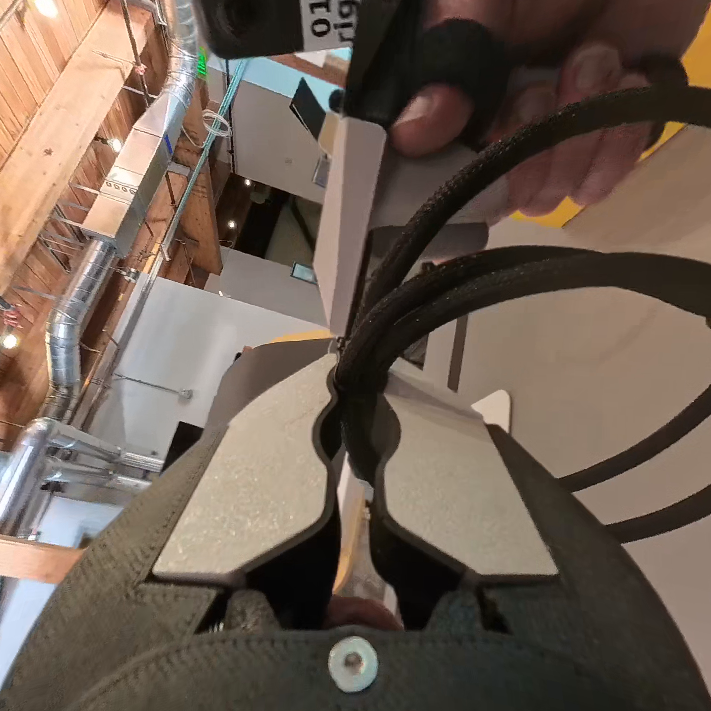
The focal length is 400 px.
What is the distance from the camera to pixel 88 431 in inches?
168.77

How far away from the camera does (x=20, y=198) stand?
3.083 meters

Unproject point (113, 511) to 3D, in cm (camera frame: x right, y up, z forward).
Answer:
(-222.4, -145.2, 358.3)

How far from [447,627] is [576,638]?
0.018 m

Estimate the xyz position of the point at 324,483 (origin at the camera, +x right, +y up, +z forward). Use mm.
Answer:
(-6, -25, 77)

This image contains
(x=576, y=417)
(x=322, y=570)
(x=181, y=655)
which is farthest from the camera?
(x=576, y=417)

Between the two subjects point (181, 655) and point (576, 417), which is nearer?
point (181, 655)

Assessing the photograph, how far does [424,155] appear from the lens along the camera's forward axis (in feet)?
0.446

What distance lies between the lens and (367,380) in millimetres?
108

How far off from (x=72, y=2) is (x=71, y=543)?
4489mm

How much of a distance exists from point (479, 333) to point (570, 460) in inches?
12.09

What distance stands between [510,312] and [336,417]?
50.9cm

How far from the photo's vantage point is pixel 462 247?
0.162 m

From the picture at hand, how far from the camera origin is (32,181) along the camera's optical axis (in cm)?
315.0

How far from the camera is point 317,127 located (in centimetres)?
265.9

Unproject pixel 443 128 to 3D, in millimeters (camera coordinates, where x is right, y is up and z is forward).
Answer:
(27, 68, 127)

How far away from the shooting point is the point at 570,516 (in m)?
0.070

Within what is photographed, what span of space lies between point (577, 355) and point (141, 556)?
1.379 feet

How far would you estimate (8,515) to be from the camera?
8.328ft

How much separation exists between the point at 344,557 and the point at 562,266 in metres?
0.397

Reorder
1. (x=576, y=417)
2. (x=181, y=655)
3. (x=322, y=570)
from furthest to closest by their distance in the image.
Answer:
(x=576, y=417) → (x=322, y=570) → (x=181, y=655)

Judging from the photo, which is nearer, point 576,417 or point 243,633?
point 243,633
